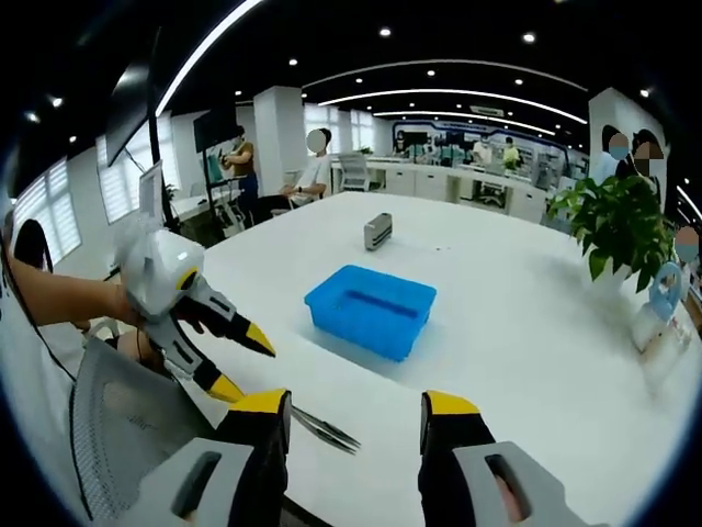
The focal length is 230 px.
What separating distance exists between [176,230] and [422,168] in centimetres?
243.1

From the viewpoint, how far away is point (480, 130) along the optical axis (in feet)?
13.762

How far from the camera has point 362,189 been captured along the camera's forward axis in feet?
8.995

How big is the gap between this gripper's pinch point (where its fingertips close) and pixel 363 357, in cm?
18.3

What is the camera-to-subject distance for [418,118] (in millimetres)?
4773

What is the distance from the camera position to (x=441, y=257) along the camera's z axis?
53.6cm

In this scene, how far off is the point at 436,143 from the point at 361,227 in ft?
17.333

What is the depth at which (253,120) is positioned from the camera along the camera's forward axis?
3.424m

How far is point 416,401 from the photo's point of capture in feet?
0.784

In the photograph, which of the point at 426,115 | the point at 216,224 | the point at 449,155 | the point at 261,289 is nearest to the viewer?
the point at 261,289

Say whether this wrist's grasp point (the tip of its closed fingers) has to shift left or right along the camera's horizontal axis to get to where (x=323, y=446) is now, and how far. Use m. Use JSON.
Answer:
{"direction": "left", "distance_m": 0.037}

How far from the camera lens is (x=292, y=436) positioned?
20.5 cm

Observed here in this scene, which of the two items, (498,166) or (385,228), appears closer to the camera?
(385,228)

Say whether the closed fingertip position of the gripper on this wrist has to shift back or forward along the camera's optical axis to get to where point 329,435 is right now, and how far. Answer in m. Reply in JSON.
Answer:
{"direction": "forward", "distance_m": 0.083}

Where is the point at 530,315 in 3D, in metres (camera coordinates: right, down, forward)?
(0.328, 0.068, 0.336)

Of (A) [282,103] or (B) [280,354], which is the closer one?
(B) [280,354]

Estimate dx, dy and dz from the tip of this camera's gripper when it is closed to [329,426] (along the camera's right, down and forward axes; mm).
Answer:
(-31, 100, 92)

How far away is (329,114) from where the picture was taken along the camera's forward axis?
14.604ft

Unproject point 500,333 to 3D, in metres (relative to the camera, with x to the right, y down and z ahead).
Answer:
(0.237, 0.087, 0.314)

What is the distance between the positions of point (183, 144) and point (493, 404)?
184.41 inches

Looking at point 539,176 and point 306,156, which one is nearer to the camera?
point 539,176

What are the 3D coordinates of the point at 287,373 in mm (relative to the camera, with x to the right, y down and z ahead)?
(-88, 126, 282)

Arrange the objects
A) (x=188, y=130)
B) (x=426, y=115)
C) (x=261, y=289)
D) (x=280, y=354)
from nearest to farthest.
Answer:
1. (x=280, y=354)
2. (x=261, y=289)
3. (x=188, y=130)
4. (x=426, y=115)

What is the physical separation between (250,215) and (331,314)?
2.161m

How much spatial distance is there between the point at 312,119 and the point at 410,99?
2.379 metres

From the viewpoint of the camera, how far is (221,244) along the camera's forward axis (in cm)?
70.8

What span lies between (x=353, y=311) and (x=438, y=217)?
588 mm
